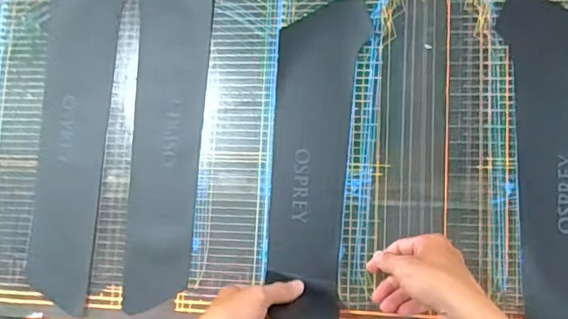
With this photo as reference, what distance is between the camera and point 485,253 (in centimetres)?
58.5

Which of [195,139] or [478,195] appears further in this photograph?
[195,139]

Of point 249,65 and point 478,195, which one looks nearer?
point 478,195

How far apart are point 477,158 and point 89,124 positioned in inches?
20.02

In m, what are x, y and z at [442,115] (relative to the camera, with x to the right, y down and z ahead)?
(0.197, -0.055, 0.623)

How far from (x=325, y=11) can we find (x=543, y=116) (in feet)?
0.988

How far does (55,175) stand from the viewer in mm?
699

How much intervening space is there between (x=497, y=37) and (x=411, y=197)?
0.746 ft

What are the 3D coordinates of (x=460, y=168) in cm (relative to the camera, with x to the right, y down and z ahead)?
(21.5, 1.0, 60.7)

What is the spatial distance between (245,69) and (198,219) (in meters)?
0.203

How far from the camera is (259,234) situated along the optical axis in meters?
0.640

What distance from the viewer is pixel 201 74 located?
26.62 inches

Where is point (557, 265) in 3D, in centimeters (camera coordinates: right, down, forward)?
(32.0, 12.3, 57.1)

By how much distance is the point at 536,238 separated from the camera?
0.581m

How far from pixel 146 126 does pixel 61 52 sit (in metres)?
0.173

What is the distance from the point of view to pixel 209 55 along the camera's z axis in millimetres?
681

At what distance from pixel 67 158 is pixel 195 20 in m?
0.252

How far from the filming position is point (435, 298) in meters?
0.477

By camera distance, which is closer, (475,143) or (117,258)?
(475,143)

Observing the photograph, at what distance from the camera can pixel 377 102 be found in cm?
64.1

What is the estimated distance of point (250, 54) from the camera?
67.3 cm
